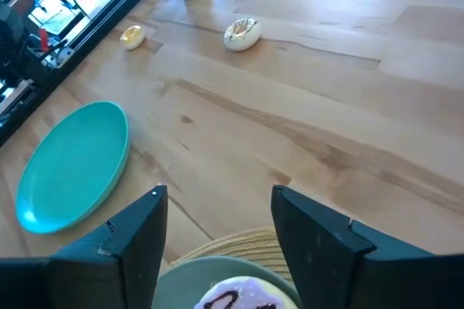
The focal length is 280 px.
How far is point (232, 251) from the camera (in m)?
0.237
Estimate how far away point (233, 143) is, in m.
0.299
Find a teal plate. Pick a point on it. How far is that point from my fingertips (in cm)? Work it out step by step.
Where the fingertips would meet: pixel (225, 201), depth ≈ 10.9 cm
Teal plate: pixel (76, 163), depth ≈ 40.3 cm
Forward = object depth − fingertip depth = 40.3 − 10.9 = 29.4 cm
Right of the fingertips ≈ -18.6 cm
Down from the fingertips ≈ -0.4 cm
Straight-line distance = √(forward² + right² + down²) = √(29.4² + (-18.6)² + (-0.4)²) = 34.8 cm
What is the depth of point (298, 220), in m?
0.087
